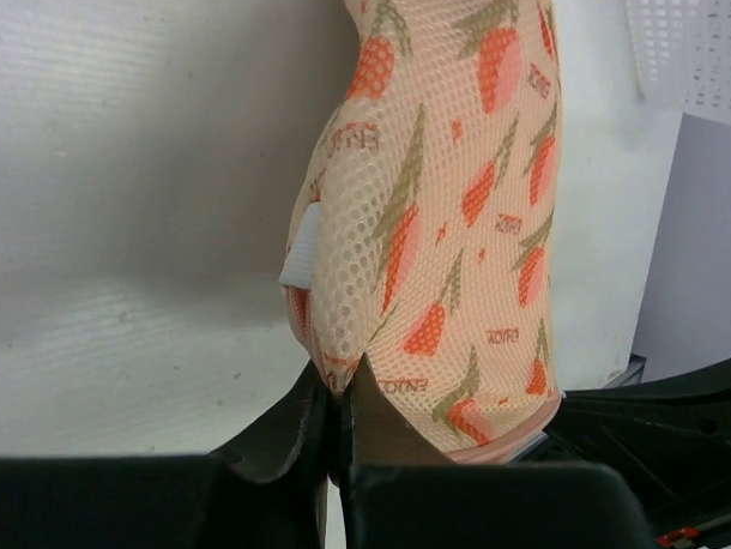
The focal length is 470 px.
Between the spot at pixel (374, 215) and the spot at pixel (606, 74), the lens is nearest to the spot at pixel (374, 215).
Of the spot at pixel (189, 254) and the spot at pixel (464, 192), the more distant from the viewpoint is the spot at pixel (189, 254).
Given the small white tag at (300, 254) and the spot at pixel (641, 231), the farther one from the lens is the spot at pixel (641, 231).
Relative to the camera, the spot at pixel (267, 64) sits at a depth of 20.7 cm.
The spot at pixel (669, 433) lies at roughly 22.4 cm from the camera.
